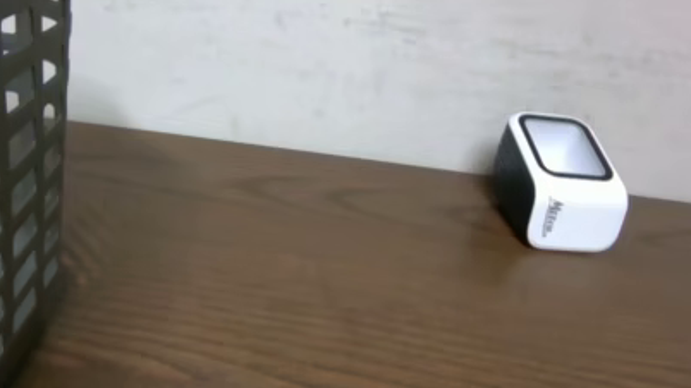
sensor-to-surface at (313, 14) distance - 56.6 centimetres.
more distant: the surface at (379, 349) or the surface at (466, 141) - The surface at (466, 141).
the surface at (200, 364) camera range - 31.9 centimetres.
